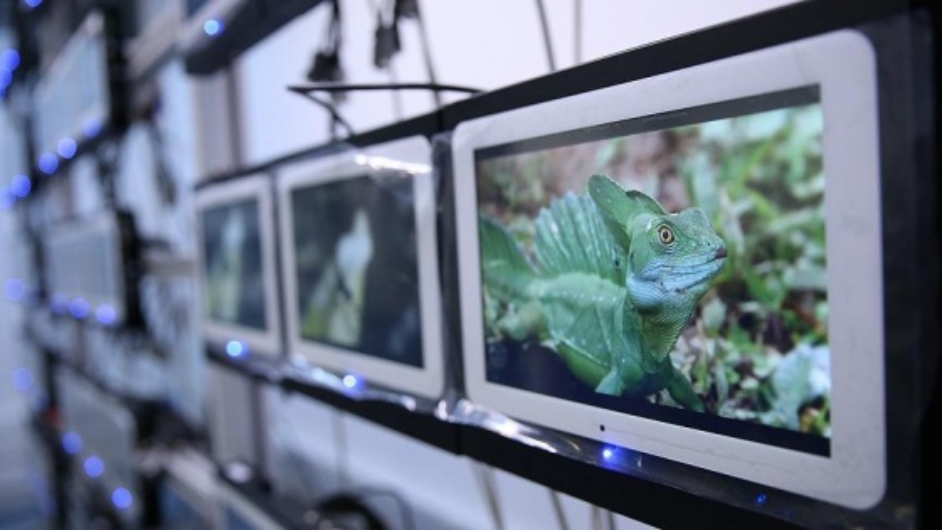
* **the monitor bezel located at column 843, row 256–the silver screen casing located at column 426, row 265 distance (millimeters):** 294
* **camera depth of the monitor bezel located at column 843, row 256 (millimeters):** 448
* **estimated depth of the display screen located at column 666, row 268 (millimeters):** 517
